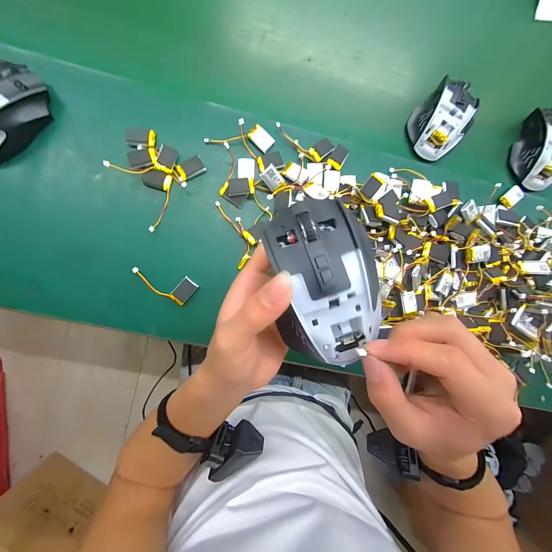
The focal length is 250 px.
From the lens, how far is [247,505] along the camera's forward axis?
0.263 metres

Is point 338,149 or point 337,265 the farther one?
point 338,149

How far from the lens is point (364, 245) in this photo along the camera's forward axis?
157mm

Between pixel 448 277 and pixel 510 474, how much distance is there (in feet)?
3.224

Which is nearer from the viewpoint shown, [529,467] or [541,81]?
[541,81]

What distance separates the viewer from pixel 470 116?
334 mm

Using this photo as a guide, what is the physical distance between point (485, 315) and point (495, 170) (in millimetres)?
230

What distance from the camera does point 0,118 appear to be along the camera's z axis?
0.273 meters

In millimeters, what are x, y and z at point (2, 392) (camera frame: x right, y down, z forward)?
(-1049, 445, 974)

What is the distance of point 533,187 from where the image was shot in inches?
14.79

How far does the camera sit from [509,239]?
350 millimetres

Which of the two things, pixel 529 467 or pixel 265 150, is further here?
pixel 529 467

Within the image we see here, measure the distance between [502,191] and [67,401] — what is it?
1.463 metres

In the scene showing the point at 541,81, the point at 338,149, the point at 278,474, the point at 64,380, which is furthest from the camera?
the point at 64,380

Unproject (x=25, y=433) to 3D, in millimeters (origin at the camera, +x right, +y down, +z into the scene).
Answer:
(-1006, 632, 1019)

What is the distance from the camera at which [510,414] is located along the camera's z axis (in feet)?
0.463

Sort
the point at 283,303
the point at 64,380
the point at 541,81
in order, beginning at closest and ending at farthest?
1. the point at 283,303
2. the point at 541,81
3. the point at 64,380

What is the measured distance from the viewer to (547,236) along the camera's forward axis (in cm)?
35.9

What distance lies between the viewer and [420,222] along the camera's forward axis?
33.6 centimetres

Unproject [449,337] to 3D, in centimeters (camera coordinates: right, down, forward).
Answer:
(10.6, 3.7, 15.5)

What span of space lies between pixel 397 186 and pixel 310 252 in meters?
0.252

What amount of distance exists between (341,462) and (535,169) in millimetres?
485

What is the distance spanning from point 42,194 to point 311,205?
329 millimetres
